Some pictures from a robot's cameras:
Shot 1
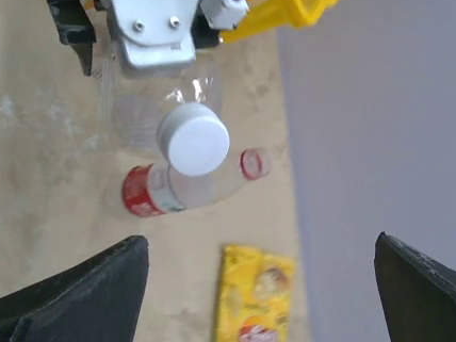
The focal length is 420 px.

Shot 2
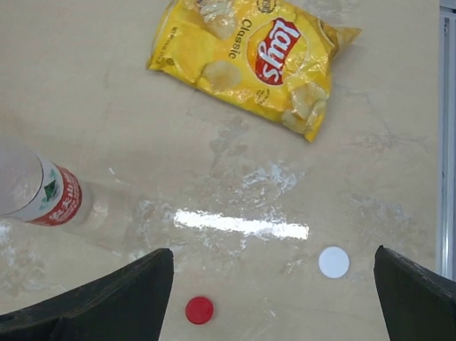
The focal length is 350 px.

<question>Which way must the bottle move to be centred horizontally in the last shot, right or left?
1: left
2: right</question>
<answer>2: right</answer>
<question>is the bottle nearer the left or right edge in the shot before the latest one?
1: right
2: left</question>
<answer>2: left</answer>
